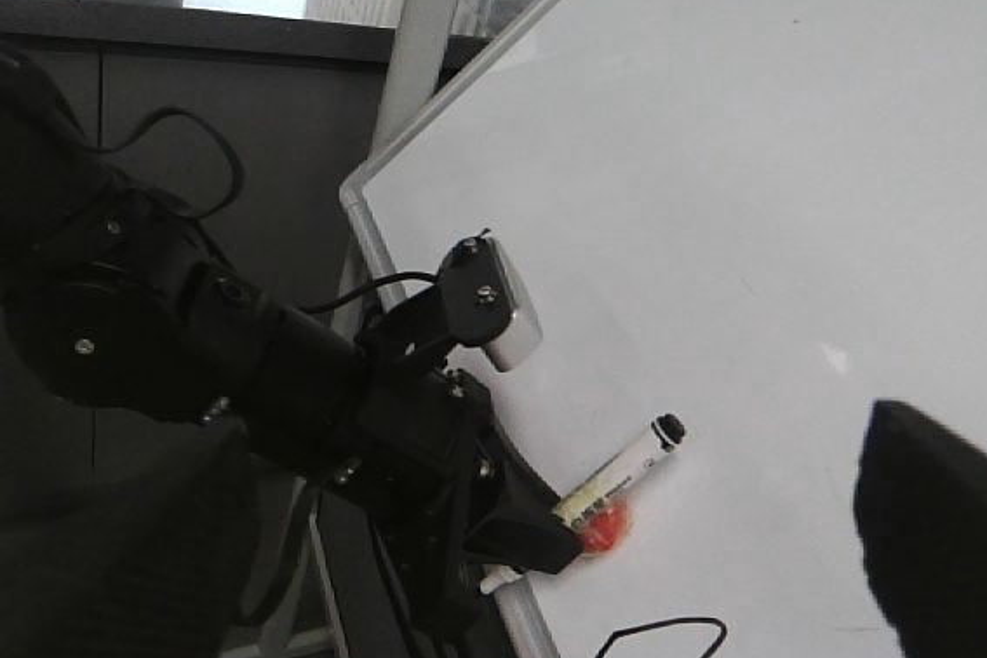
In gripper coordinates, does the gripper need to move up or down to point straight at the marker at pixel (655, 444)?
down
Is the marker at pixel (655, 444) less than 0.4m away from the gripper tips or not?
yep
